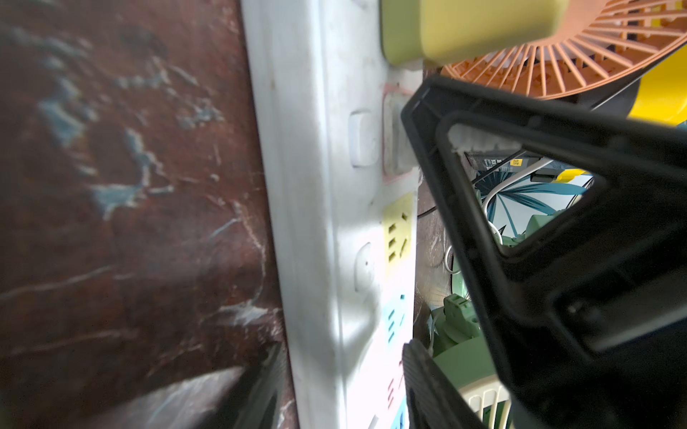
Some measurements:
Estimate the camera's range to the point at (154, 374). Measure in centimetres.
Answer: roughly 6.3 cm
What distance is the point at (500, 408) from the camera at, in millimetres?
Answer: roughly 182 mm
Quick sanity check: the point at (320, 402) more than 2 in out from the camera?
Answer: yes
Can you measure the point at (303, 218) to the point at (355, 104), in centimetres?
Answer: roughly 3.5 cm
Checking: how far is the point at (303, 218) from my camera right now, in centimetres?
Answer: roughly 7.4 cm
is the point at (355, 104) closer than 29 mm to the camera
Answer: no
